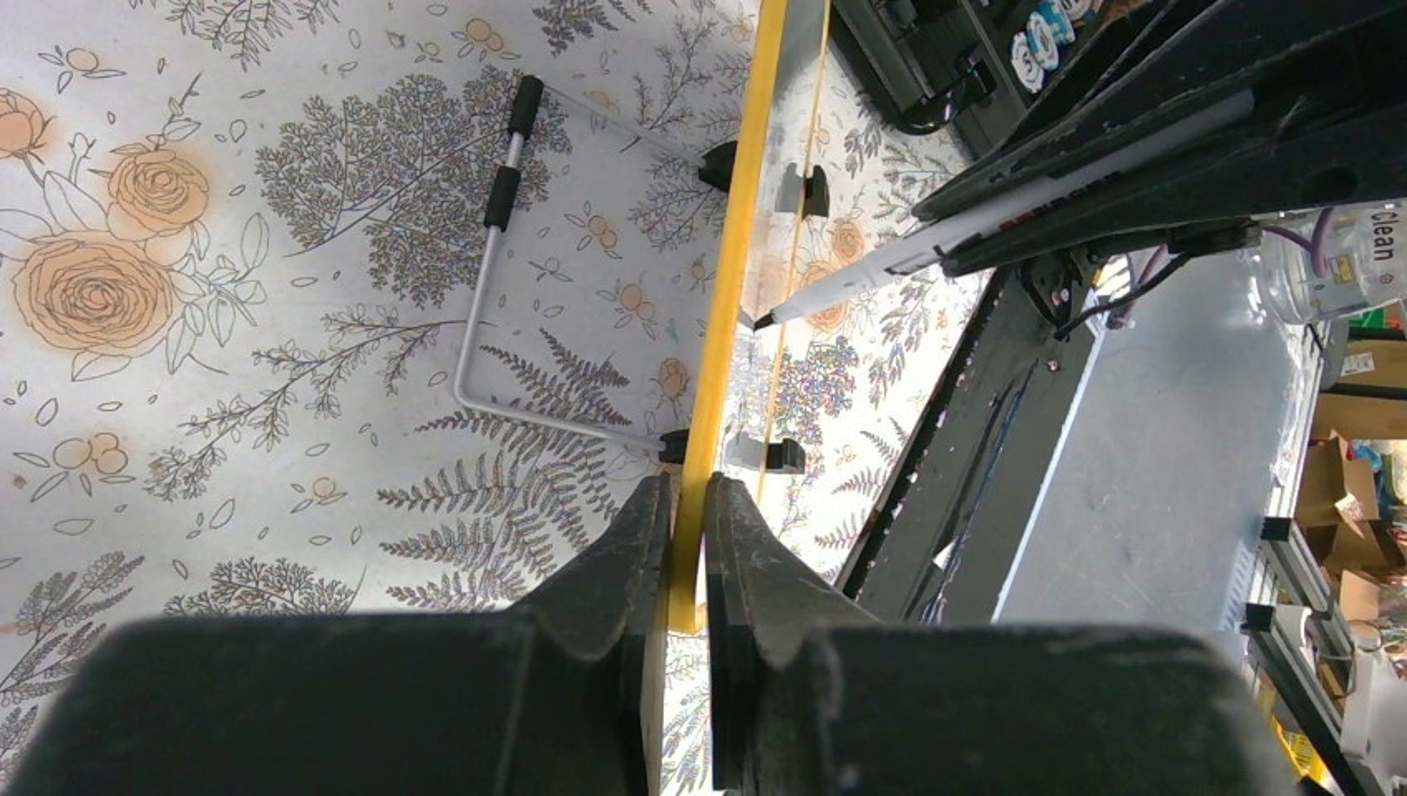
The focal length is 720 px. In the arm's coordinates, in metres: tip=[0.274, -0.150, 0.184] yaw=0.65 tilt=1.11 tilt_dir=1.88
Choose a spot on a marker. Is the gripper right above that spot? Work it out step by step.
Marker: pixel (906, 256)
Spot straight below the gripper: (462, 495)
Error right in the picture ~ 0.059 m
Error up in the picture ~ 0.062 m
Picture right, in the arm's axes = (cos(yaw), sin(yaw)) = (cos(0.65), sin(0.65)) = (0.796, 0.605)
Picture up, in the arm's axes = (-sin(yaw), cos(yaw)) = (-0.605, 0.796)
Move = error right * picture right + error up * picture up = 0.059 * (0.796, 0.605) + 0.062 * (-0.605, 0.796) = (0.009, 0.085) m
Target = tip + move = (0.274, -0.150) + (0.009, 0.085) = (0.283, -0.065) m
Distance to move = sqrt(0.009**2 + 0.085**2) = 0.085 m
Lined up (within 0.02 m)? 0.085 >= 0.02, so no
